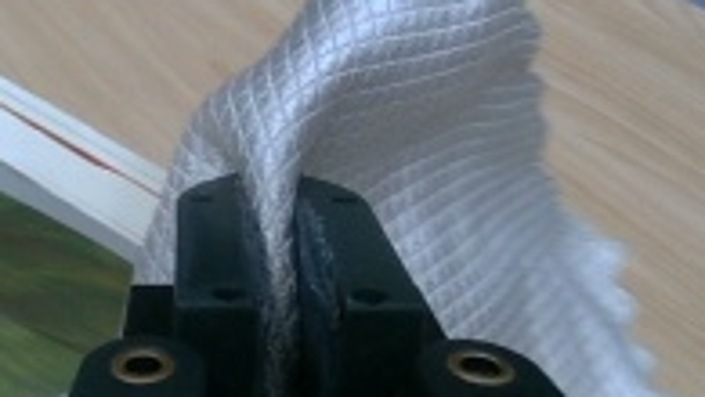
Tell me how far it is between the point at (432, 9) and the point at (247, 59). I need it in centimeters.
25.8 centimetres

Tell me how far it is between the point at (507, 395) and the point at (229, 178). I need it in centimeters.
4.9 centimetres

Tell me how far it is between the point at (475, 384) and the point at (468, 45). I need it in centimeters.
8.0 centimetres

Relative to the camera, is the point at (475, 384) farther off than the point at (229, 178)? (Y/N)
N

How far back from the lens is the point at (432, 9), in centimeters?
12.6 centimetres

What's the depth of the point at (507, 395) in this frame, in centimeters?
7.1 centimetres

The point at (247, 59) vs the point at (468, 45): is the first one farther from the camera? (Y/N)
Y

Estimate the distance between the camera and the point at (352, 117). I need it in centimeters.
12.1 centimetres

